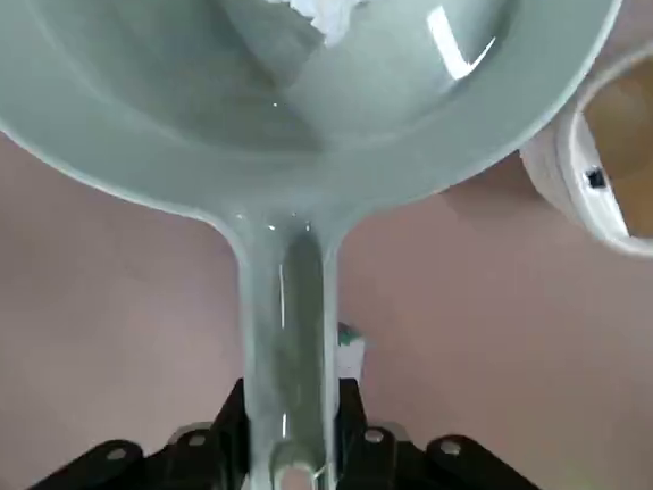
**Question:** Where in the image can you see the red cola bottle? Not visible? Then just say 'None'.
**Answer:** None

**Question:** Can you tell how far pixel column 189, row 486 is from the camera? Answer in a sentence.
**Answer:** Pixel column 189, row 486 appears at a camera distance of 8.3 cm.

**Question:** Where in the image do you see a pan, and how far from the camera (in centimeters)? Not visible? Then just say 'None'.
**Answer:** column 289, row 177, 15.9 cm

